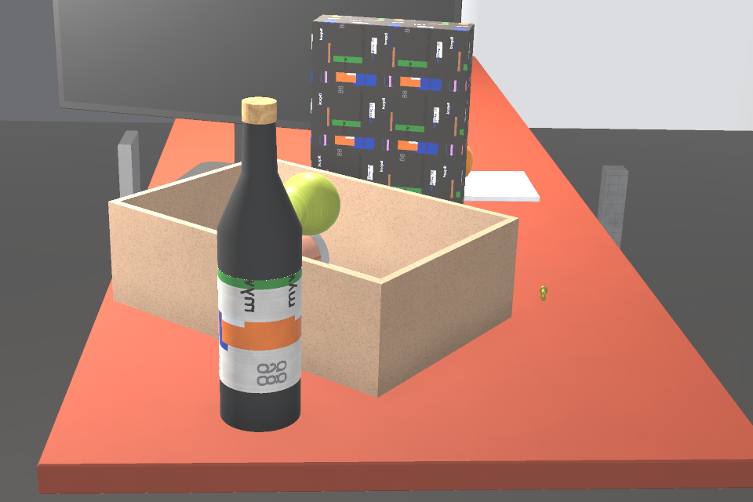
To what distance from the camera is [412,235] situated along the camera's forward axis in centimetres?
138.2

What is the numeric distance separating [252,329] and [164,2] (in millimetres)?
824

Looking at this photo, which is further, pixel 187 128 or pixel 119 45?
pixel 187 128

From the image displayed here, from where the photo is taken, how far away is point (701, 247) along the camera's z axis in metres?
4.409

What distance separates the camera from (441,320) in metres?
1.208

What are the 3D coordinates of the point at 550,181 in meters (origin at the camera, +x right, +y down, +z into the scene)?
(0.277, -0.110, 1.854)

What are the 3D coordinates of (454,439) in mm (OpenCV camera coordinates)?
(72, 173, 1068)

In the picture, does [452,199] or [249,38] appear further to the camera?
[249,38]

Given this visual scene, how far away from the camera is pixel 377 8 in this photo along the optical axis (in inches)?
64.45

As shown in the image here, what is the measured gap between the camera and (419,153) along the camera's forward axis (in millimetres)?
1437

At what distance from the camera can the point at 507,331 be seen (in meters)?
1.300

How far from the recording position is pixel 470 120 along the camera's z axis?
7.287 ft

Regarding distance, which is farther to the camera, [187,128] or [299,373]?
[187,128]

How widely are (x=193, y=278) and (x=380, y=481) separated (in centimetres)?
34.8

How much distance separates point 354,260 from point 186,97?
1.521 feet

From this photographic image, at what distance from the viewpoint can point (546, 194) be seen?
1.787 meters

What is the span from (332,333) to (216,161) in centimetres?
77.5

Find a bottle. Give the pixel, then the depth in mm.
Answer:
[260, 285], 1020 mm
